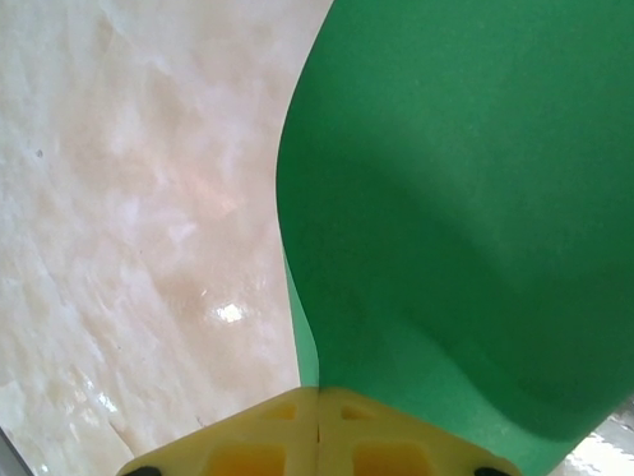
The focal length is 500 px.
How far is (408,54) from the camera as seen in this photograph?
0.368ft

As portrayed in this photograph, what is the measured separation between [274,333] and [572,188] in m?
0.09

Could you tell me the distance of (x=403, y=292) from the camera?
0.12 meters

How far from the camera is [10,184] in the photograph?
238mm

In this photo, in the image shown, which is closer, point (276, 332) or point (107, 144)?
point (276, 332)

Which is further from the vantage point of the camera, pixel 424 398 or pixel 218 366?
pixel 218 366

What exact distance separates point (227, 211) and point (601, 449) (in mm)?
113

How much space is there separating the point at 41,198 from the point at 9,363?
10.7 centimetres

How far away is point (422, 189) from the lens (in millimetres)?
115

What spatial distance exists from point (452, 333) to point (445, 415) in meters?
0.02

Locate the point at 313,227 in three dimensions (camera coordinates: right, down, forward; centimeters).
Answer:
(-0.1, -0.3, 13.5)

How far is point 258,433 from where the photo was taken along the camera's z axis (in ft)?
0.24

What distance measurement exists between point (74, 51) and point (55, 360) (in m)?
0.14

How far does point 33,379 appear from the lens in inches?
10.05

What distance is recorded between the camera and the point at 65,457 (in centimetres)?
24.8

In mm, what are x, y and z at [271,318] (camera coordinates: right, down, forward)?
(-14, 24, 151)

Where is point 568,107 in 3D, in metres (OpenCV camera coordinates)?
(0.049, -0.025, 0.095)

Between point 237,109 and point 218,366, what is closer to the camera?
point 237,109

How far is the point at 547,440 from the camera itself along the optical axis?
10.8 cm

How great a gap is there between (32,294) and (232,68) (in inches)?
6.61

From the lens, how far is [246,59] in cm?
14.1

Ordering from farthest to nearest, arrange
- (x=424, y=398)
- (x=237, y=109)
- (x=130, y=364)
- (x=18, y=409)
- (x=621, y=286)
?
(x=18, y=409), (x=130, y=364), (x=237, y=109), (x=424, y=398), (x=621, y=286)

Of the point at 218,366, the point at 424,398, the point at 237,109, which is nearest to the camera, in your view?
the point at 424,398
